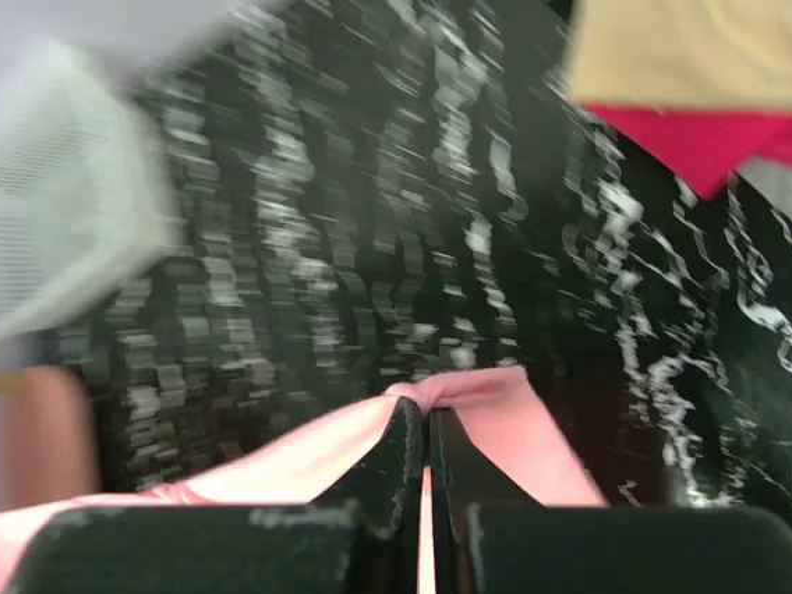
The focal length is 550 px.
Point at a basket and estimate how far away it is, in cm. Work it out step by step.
Pixel: (80, 209)
Opposite edges: (80, 52), (80, 313)
Span in the image = 313 - 52 = 261 px
Physical span ~ 32.4 cm
Distance = focal length * physical span / span in the image = 550 * 32.4 / 261 = 68.3 cm
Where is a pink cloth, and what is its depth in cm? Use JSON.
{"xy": [699, 145], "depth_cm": 38.2}
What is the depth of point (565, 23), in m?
0.465
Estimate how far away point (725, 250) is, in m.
0.411
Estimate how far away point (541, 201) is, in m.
0.471
